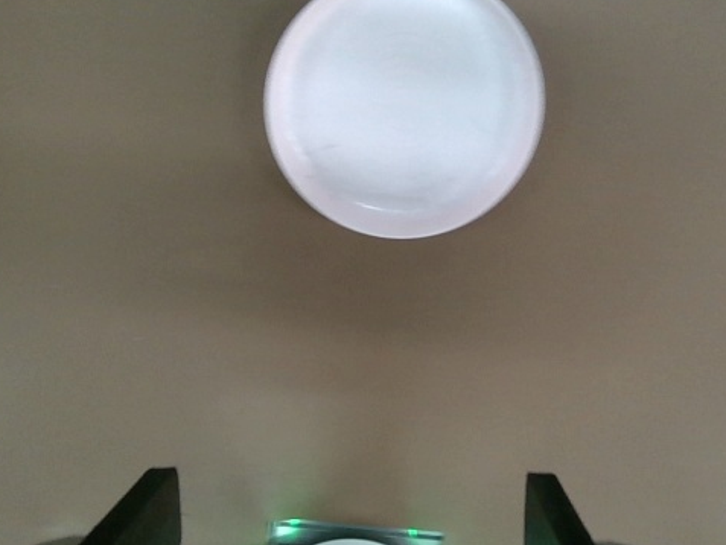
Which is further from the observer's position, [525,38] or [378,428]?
[378,428]

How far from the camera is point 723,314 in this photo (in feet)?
1.603

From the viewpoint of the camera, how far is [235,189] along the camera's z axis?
0.446 meters

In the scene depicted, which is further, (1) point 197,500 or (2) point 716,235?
(1) point 197,500

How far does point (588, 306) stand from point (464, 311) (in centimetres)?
10.5

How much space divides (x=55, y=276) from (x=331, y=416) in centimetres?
26.5

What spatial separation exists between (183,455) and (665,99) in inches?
20.80

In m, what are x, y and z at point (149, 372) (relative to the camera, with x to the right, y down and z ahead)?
(-0.190, 0.089, 0.536)

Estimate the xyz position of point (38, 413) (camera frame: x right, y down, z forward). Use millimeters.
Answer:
(-303, 132, 565)

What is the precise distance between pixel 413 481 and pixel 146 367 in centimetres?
28.4

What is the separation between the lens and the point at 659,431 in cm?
55.8

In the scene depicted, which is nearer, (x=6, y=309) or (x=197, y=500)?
(x=6, y=309)

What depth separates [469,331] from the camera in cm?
50.4

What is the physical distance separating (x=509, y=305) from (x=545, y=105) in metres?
0.167

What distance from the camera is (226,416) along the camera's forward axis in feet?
1.840

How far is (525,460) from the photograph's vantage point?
0.582m

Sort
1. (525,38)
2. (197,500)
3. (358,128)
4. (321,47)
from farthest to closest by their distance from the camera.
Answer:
1. (197,500)
2. (358,128)
3. (321,47)
4. (525,38)

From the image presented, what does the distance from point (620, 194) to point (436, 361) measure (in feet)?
0.684

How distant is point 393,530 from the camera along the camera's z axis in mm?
643

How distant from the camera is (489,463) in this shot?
586 millimetres

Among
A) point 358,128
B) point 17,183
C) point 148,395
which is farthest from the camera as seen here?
point 148,395

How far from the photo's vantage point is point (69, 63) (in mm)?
402

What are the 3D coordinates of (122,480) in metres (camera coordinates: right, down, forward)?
(-0.244, 0.211, 0.610)
